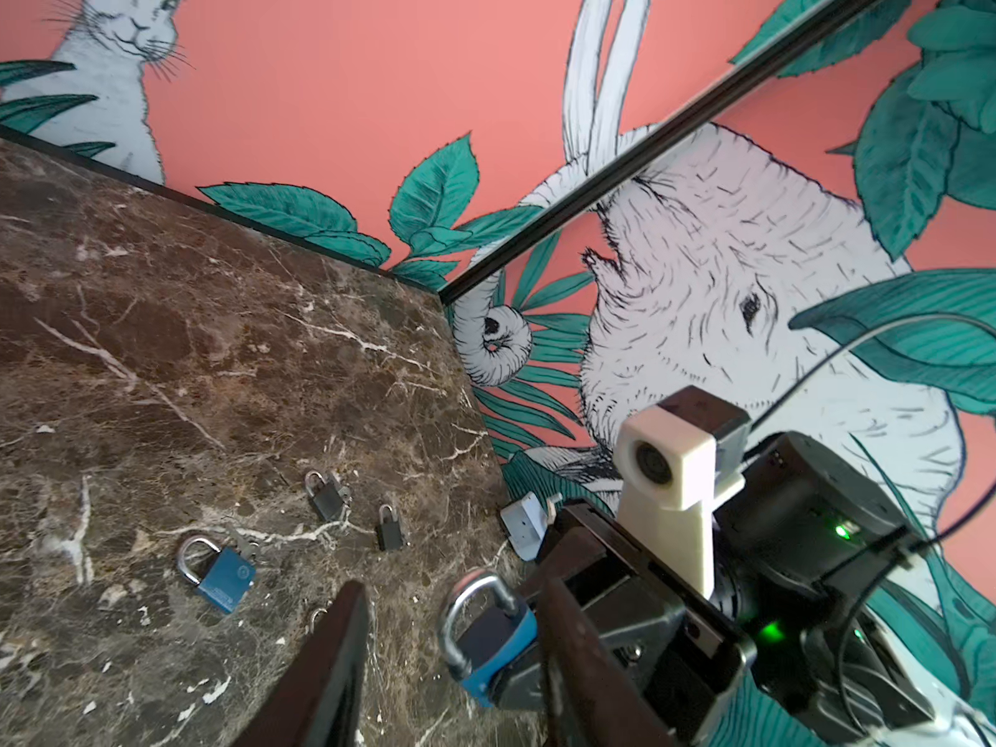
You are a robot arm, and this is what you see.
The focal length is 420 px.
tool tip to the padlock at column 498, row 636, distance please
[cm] 8.8 cm
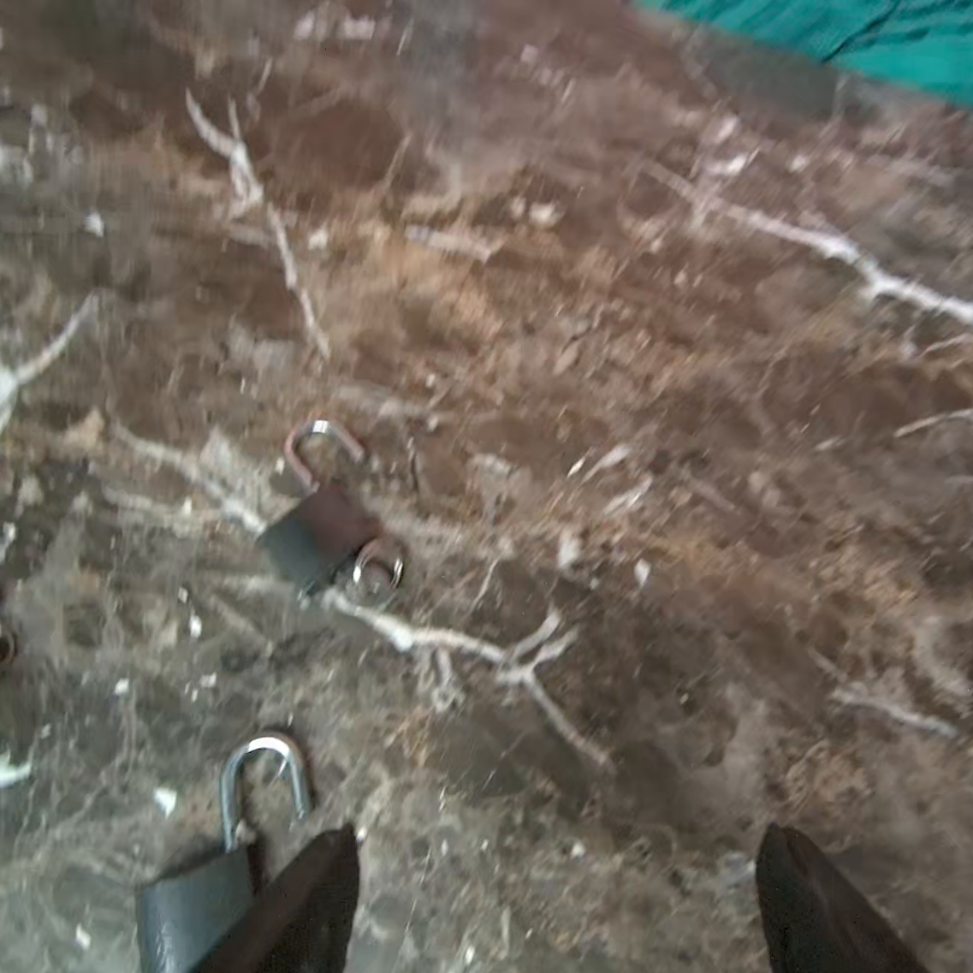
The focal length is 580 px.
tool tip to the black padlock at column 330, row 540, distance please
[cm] 15.1 cm
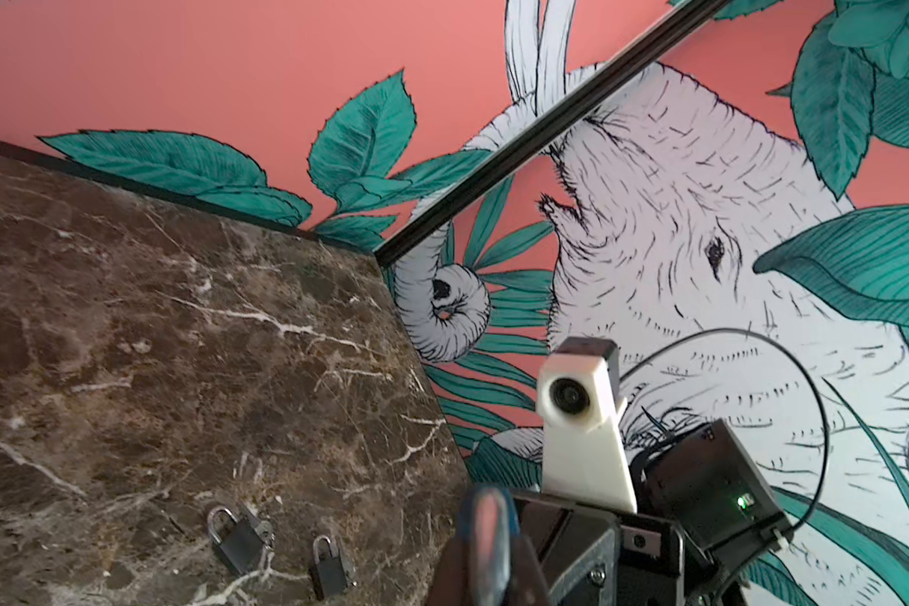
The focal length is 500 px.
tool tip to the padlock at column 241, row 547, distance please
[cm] 39.9 cm
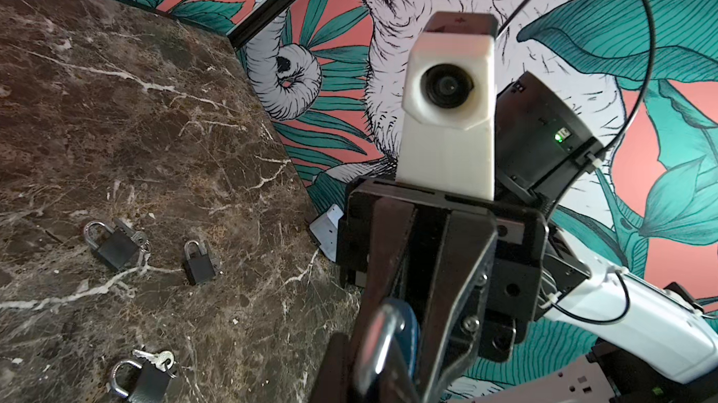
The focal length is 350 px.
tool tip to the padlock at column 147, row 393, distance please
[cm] 31.9 cm
